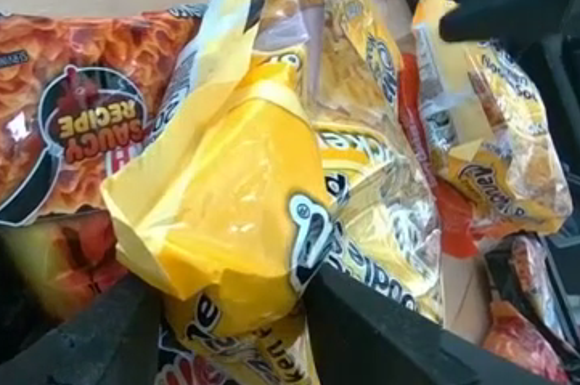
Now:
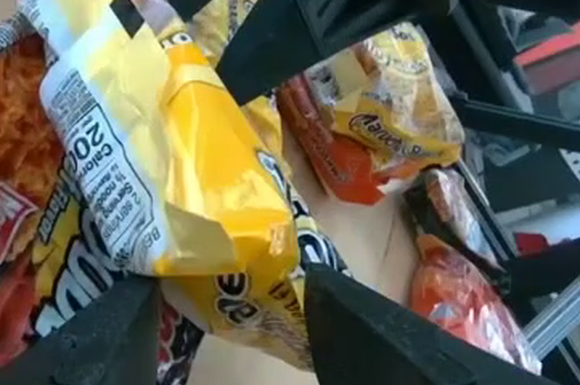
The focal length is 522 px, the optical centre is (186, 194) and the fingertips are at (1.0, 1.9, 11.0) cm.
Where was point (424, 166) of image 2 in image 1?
[517, 230]
